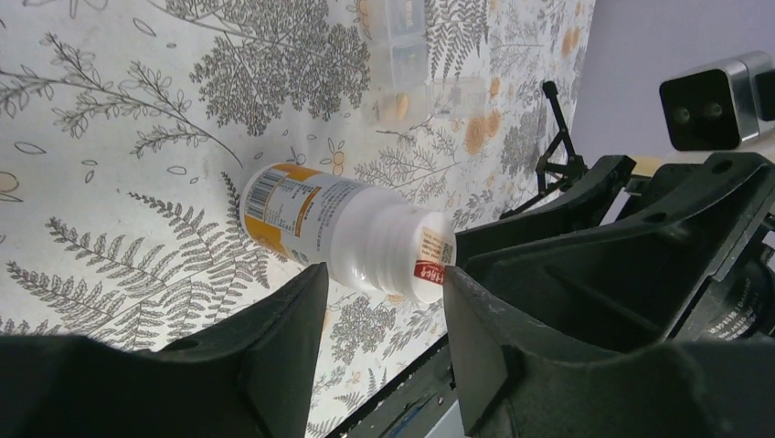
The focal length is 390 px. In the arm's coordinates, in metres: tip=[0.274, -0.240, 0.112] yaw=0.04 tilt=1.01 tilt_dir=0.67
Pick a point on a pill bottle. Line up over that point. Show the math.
Pill bottle: pixel (332, 219)
Where the gripper would land: (321, 249)
Error right in the image: about 0.007 m
Error up in the image: about 0.013 m
Image right, in the arm's axes = (cos(yaw), sin(yaw)) = (cos(0.04), sin(0.04)) = (0.999, 0.040)
Image up, in the arm's axes = (-sin(yaw), cos(yaw)) = (-0.040, 0.999)
Move = error right * image right + error up * image up = 0.007 * (0.999, 0.040) + 0.013 * (-0.040, 0.999) = (0.006, 0.013) m
Target = tip + move = (0.274, -0.240) + (0.006, 0.013) = (0.280, -0.227) m
Distance to move = sqrt(0.006^2 + 0.013^2) = 0.014 m
Lined up already (within 0.02 m)? 0.014 < 0.02, so yes
